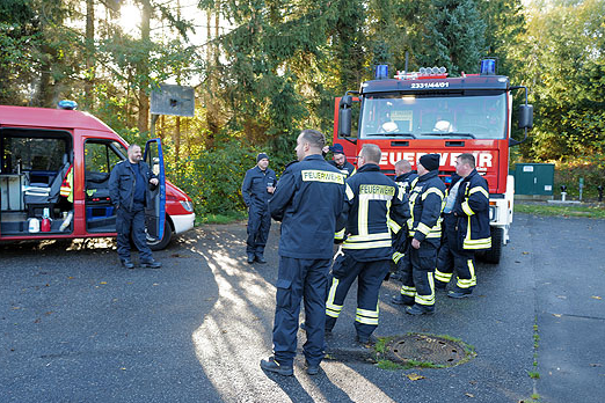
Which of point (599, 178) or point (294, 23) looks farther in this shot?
point (599, 178)

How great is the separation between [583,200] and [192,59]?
18.1 metres

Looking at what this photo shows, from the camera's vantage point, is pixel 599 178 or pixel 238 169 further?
pixel 599 178

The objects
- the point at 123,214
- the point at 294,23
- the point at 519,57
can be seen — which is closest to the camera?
the point at 123,214

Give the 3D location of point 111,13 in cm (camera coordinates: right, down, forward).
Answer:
(-525, -519, 1376)

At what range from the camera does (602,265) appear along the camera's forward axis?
8.61 metres

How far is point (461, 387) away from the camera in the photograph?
390 cm

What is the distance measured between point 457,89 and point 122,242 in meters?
5.71

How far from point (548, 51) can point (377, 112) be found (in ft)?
91.3

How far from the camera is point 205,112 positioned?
15.4 metres

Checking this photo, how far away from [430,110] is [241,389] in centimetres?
578

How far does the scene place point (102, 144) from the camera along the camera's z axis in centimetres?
842

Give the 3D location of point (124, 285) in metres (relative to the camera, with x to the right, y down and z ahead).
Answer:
(-2.34, 1.10, 6.56)

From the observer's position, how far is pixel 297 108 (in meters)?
15.2

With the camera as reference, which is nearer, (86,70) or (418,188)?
(418,188)

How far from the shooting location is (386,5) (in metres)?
20.5

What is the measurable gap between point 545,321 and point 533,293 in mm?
1227

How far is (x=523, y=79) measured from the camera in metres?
34.3

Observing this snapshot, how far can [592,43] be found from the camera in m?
34.6

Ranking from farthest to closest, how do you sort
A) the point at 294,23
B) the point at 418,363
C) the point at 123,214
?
the point at 294,23 → the point at 123,214 → the point at 418,363

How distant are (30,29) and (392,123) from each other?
37.7 feet

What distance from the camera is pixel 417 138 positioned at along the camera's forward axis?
795cm

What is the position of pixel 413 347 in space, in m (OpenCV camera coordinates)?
(1.02, 1.35, 4.69)
